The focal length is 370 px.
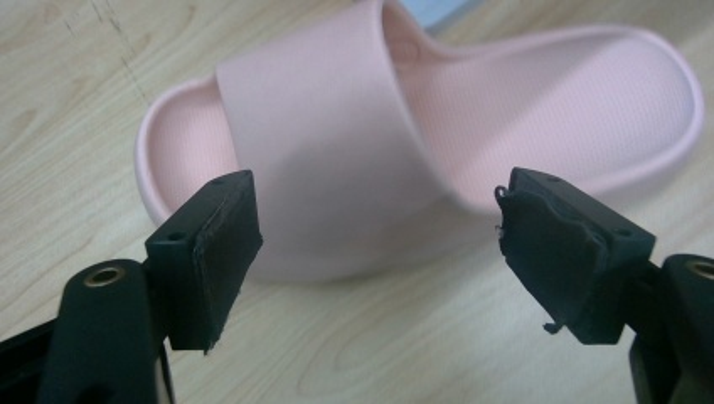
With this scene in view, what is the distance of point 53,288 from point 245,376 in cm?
11.8

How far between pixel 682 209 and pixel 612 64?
7.9 centimetres

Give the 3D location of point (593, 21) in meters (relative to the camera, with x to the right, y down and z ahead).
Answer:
(0.131, -0.099, 0.198)

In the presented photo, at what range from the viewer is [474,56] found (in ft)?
0.640

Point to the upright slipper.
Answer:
[404,127]

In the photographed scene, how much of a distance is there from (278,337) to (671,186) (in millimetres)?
206

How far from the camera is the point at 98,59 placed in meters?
0.224

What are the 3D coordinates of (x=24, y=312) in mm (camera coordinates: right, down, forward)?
(-178, 60, 195)

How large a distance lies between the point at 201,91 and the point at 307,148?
0.288ft

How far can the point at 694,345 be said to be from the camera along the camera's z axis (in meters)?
0.054

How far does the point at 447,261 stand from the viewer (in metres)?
0.179

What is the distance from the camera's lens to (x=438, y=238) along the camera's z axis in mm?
173

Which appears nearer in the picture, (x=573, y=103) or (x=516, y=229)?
(x=516, y=229)

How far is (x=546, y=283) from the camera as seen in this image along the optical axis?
8.7 cm

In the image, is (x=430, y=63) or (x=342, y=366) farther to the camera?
(x=430, y=63)

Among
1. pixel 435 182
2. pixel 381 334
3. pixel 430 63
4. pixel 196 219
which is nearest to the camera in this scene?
pixel 196 219

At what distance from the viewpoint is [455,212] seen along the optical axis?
164 millimetres

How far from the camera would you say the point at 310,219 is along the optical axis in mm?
163
